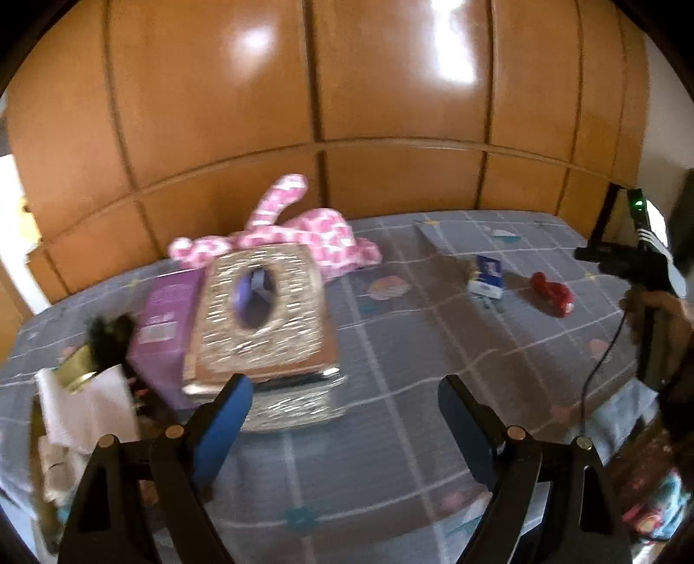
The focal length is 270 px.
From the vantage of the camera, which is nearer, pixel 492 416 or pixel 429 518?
pixel 492 416

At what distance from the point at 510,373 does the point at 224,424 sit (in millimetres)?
304

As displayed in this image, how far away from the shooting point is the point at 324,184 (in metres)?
0.49

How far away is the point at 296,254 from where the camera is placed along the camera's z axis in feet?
0.86

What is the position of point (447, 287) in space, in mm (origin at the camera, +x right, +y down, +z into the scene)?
(153, -23, 377)

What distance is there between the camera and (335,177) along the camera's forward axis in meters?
0.49

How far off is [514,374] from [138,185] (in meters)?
0.71

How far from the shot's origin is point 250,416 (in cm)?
19.0

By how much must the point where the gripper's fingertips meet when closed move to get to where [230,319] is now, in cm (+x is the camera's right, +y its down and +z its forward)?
(-9.0, -2.2, 6.6)

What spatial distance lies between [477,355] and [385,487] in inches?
7.33

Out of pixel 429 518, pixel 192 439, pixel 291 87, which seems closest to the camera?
pixel 192 439

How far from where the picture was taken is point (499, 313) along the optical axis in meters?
0.34

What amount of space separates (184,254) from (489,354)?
40.4 cm

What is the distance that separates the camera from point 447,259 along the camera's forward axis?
0.43 metres

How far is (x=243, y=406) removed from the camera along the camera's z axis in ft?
0.32

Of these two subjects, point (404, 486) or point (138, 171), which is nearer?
point (404, 486)

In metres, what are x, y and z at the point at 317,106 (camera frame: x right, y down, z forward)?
(-0.049, -0.353, 0.383)

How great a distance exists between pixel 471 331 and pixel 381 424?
0.17 meters

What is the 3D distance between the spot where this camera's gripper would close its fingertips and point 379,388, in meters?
0.15

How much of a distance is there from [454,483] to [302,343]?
18.5 cm

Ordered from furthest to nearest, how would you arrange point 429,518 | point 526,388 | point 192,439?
point 526,388 → point 429,518 → point 192,439

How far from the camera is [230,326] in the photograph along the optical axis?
191 mm

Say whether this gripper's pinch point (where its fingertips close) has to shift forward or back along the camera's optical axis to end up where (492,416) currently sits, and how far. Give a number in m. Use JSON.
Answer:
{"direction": "back", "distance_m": 0.054}

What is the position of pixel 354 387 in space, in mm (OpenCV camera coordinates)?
(10, 88, 268)

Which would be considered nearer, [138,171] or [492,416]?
[492,416]

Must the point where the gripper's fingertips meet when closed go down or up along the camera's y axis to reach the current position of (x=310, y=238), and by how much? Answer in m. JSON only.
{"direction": "up", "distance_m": 0.107}

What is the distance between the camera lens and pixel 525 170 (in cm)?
53.7
